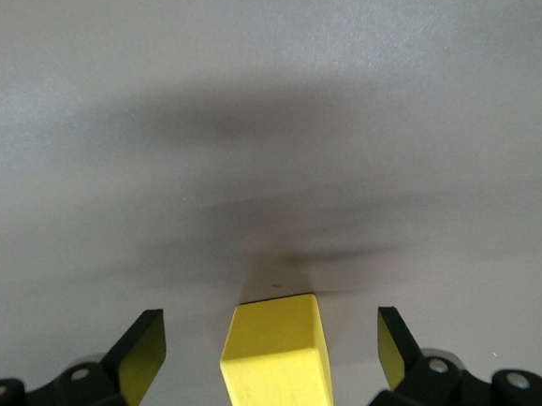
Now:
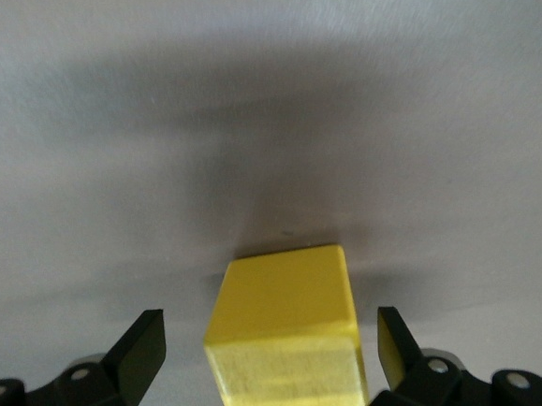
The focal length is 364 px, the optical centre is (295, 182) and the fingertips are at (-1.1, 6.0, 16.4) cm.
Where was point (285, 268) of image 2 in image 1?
[275, 311]
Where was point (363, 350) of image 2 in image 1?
[330, 370]
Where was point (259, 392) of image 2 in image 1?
[256, 397]
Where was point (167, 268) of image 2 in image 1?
[190, 311]
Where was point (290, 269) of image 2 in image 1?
[279, 312]
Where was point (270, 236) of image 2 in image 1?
[264, 288]
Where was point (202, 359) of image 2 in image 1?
[219, 377]
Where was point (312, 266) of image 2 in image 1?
[294, 309]
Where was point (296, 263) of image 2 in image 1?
[283, 307]
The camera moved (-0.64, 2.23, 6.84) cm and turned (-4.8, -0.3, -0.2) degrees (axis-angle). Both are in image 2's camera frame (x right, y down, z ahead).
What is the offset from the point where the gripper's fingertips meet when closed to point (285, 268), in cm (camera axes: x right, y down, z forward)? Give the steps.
Same point in image 1: (275, 311)
Lens distortion: small
With the camera's turn undone = (275, 311) rotated by (4.8, 0.3, 0.2) degrees = (277, 277)
Disparity in y = 277 - 268 = 9 px, too small to triangulate
Estimated depth: about 14.7 cm
Right of the camera = (x - centre x) * depth / focal length = (285 - 295) * 14.7 / 364 = -0.4 cm
Down from the camera = (y - centre y) * depth / focal length = (268 - 182) * 14.7 / 364 = 3.5 cm
Offset = (right, down, depth) - fingertips = (-0.4, 3.5, 14.7) - (-1.1, 6.0, 16.4) = (0.7, -2.5, -1.7) cm
Between the fingers? no
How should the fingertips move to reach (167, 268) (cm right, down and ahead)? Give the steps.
Same point in image 1: (190, 311)
Lens distortion: small
With the camera's turn undone = (190, 311) rotated by (4.8, 0.3, 0.2) degrees = (194, 277)
Disparity in x = 194 - 167 = 27 px
Pixels from centre = 194 - 295 = -101 px
Depth = (focal length * move right - pixels from centre * move ahead) / disparity = (364 * (-0.64) - (-101) * 6.84) / 27 = (-232.96 - (-690.84)) / 27 = 457.88 / 27 = 17.0 cm
Right of the camera = (x - centre x) * depth / focal length = (167 - 295) * 17.0 / 364 = -6.0 cm
Down from the camera = (y - centre y) * depth / focal length = (268 - 182) * 17.0 / 364 = 4.0 cm
Offset = (right, down, depth) - fingertips = (-6.0, 4.0, 17.0) - (-1.1, 6.0, 16.4) = (-4.9, -2.0, 0.6) cm
Between the fingers? no
